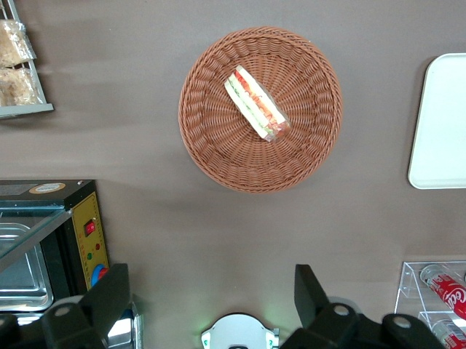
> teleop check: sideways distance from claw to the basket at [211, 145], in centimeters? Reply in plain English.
I need to move sideways to line up with the basket at [211, 145], and the move is 3.2 centimeters to the left.
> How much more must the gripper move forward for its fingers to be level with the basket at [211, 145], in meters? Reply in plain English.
Projected onto the approach axis, the distance from the fingertips to the basket at [211, 145] comes to 0.415 meters.
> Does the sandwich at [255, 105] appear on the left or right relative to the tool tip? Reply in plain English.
To bring the tool in line with the sandwich at [255, 105], nudge it right.
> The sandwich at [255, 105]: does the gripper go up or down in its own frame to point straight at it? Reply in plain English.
To aim directly at the sandwich at [255, 105], the end effector must shift, in its own frame, up.
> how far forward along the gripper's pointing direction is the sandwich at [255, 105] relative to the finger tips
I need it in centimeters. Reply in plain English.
The remaining forward travel before the fingers are even with the sandwich at [255, 105] is 31.8 centimeters.
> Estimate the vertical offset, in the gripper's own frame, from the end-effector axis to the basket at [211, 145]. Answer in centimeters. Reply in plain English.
The up/down offset of the basket at [211, 145] from the tool axis, in gripper coordinates, is 4.9 centimeters up.
